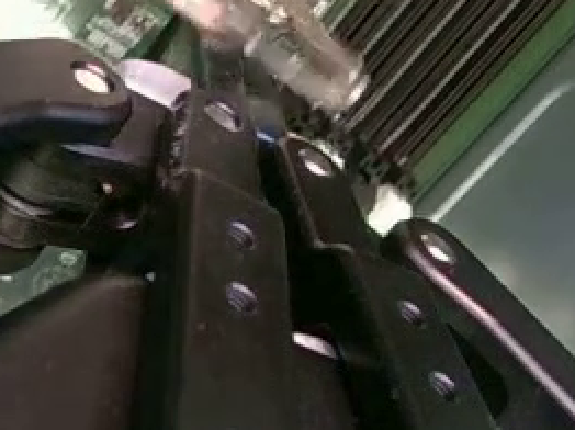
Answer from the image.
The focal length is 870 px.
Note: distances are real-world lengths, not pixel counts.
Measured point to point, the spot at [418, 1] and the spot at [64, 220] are 0.114 m apart.
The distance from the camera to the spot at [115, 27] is 0.195 m.
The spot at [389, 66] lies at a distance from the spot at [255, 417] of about 0.143 m.
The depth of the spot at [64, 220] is 0.114 m.
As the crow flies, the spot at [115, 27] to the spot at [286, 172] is 0.081 m.
